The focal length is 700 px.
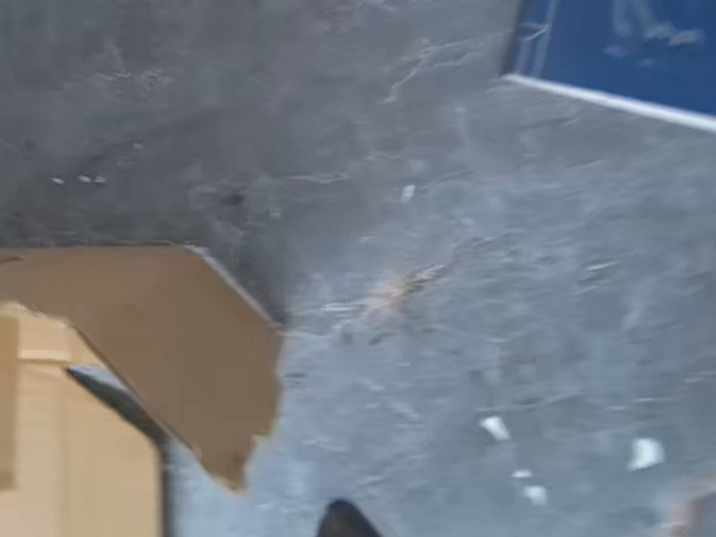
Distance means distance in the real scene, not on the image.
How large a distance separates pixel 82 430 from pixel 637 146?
242 millimetres

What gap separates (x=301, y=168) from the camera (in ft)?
0.983

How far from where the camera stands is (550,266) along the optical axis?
1.001 feet

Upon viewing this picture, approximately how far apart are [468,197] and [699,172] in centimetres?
7.5

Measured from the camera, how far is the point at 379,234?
302 millimetres

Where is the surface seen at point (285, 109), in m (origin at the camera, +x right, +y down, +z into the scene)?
(-0.030, -0.062, 0.298)

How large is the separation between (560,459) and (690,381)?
50mm

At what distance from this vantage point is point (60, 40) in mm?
292

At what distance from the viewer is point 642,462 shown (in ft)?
1.018

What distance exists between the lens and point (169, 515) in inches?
12.07

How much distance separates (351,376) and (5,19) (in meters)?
0.214

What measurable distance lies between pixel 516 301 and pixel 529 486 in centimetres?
6.2

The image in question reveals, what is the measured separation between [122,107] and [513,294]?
0.170 m

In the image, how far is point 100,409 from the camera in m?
0.302

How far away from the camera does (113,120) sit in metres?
0.295

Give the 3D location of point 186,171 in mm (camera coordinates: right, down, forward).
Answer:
(-73, -37, 298)

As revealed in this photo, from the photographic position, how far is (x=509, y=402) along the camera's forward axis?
1.010 feet

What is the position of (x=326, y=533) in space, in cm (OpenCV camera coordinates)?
(-0.5, 3.0, 9.7)
